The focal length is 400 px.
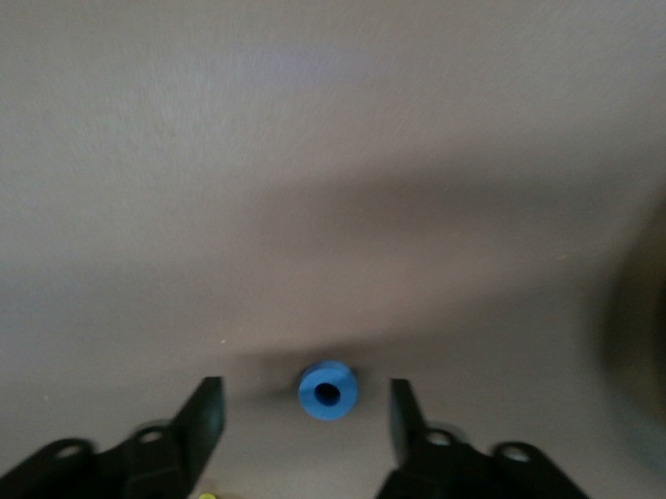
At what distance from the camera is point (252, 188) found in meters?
0.161

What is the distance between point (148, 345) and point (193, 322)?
2.4 cm

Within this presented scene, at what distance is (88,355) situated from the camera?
18.0 cm

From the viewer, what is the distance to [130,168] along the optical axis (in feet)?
0.529

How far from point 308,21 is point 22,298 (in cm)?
16.8

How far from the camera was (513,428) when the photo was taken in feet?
0.593

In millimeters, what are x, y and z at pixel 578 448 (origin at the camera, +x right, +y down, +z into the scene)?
(110, 90, 182)

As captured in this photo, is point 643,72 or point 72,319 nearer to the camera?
point 643,72

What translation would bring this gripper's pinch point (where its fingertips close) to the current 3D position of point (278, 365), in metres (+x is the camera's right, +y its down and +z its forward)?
(-0.014, -0.009, 0.014)

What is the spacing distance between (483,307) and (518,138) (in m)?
0.069

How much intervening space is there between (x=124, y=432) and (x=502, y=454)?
0.170 m

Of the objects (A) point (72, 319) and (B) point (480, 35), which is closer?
(B) point (480, 35)

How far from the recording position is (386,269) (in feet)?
0.546

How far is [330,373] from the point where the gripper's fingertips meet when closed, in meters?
0.013

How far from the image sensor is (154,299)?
0.173 meters

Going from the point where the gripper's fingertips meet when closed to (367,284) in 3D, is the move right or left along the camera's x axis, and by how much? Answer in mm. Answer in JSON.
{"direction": "right", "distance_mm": 24}

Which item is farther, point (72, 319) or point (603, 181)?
point (72, 319)

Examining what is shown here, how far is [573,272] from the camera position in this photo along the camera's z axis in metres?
0.164

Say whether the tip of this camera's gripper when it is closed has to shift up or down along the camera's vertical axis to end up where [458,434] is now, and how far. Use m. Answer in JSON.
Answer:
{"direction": "down", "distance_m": 0.024}

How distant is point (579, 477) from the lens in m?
0.185

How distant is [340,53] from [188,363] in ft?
0.473

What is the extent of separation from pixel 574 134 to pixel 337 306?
0.376ft

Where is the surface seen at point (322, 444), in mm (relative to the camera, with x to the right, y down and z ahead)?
(-6, 90, 186)

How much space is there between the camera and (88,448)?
109 millimetres

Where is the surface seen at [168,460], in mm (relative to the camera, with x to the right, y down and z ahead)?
(-43, 54, 103)
